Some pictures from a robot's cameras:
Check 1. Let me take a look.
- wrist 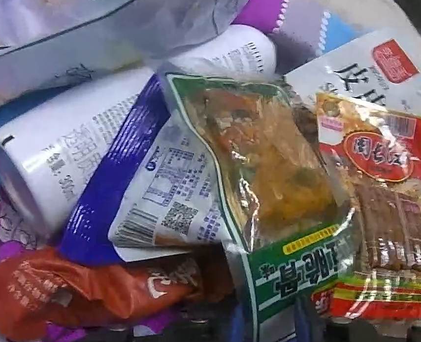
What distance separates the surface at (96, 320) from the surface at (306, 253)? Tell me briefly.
Straight line: 98 millimeters.
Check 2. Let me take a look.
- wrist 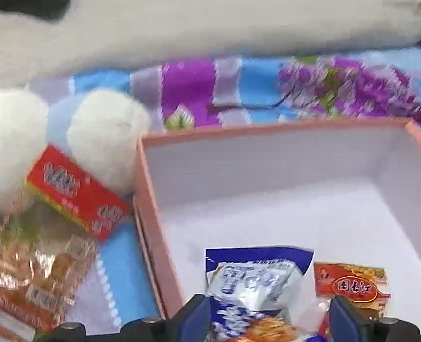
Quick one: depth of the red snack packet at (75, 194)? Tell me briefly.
The red snack packet at (75, 194) sits about 336 millimeters away.
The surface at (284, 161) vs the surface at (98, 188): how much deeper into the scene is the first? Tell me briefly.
Depth difference is 60 millimeters.
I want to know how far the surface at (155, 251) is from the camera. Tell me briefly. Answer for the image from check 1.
Maybe 158 millimeters.
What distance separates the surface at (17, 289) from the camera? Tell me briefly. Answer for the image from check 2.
That's 285 millimeters.
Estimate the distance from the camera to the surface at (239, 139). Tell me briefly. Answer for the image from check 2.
Estimated at 351 millimeters.
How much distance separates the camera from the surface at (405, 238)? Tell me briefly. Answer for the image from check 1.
It's 191 millimeters away.
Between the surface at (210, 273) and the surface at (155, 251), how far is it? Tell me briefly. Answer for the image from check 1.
I get 29 millimeters.
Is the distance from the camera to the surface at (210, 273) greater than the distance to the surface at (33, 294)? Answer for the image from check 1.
Yes
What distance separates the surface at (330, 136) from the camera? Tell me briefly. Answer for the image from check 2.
Around 390 millimeters.
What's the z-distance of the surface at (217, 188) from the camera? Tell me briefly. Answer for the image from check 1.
Maybe 146 millimeters.
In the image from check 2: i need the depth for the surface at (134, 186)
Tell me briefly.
I'd say 353 millimeters.
